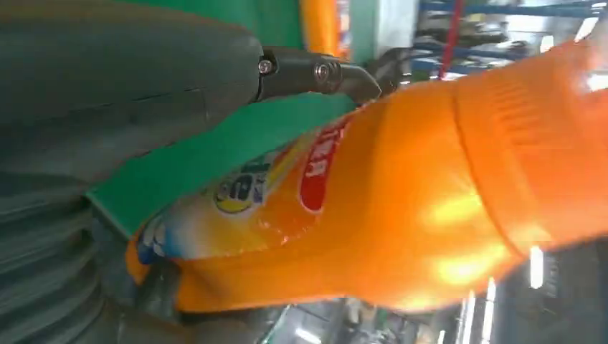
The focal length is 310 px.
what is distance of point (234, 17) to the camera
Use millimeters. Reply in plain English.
Point (234, 17) is at a depth of 351 mm.

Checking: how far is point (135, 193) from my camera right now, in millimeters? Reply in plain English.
The range from the camera to point (135, 193) is 293 mm.

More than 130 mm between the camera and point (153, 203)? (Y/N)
Y

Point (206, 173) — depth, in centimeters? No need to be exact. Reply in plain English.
The camera is separated from point (206, 173) by 38 cm.

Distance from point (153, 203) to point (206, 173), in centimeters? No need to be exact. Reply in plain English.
The direct distance between point (206, 173) and point (153, 203) works out to 8 cm.

